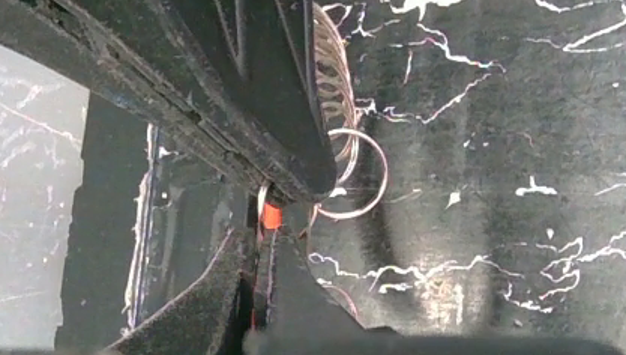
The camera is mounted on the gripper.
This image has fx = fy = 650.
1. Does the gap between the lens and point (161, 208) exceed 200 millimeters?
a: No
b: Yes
b
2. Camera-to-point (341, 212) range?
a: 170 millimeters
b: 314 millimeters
b
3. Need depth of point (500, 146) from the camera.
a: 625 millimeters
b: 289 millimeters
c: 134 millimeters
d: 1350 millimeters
b
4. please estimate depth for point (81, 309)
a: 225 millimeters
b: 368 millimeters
b
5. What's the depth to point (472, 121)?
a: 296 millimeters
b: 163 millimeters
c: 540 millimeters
a
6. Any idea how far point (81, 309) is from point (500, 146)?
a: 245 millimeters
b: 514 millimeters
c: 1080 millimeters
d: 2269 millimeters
a
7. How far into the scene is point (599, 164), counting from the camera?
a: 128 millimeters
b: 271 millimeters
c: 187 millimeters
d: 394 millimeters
b
